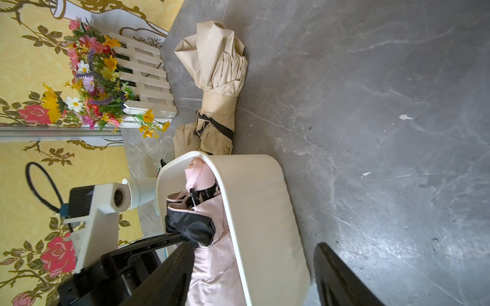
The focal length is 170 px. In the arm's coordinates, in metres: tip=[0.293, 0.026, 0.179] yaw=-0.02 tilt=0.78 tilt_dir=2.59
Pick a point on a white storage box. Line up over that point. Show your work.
White storage box: at (271, 260)
Where the gripper would land: (338, 184)
Error right in the picture ~ -0.042 m
Error up in the picture ~ -0.069 m
Picture right, in the arm's axes = (cos(yaw), sin(yaw)) = (cos(-0.02), sin(-0.02)) = (1.000, -0.020)
Picture up, in the arm's axes = (-sin(yaw), cos(yaw)) = (0.020, 1.000)
Move = error right * picture right + error up * picture up = -0.042 * (1.000, -0.020) + (-0.069) * (0.020, 1.000) = (-0.043, -0.068) m
Target = tip + move = (0.293, 0.026) + (-0.043, -0.068) = (0.250, -0.042) m
Distance to move = sqrt((-0.043)**2 + (-0.068)**2) = 0.080 m
Lined up already (within 0.02 m)? 0.080 >= 0.02, so no
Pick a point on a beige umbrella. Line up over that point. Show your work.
Beige umbrella: at (210, 52)
Where the gripper would land: (338, 184)
Error right in the picture ~ -0.158 m
Error up in the picture ~ 0.171 m
Picture right, in the arm's axes = (cos(yaw), sin(yaw)) = (cos(-0.02), sin(-0.02)) = (1.000, -0.020)
Picture up, in the arm's axes = (-sin(yaw), cos(yaw)) = (0.020, 1.000)
Move = error right * picture right + error up * picture up = -0.158 * (1.000, -0.020) + 0.171 * (0.020, 1.000) = (-0.155, 0.174) m
Target = tip + move = (0.293, 0.026) + (-0.155, 0.174) = (0.138, 0.200) m
Distance to move = sqrt((-0.155)**2 + 0.174**2) = 0.233 m
Lined up already (within 0.02 m)? 0.233 >= 0.02, so no
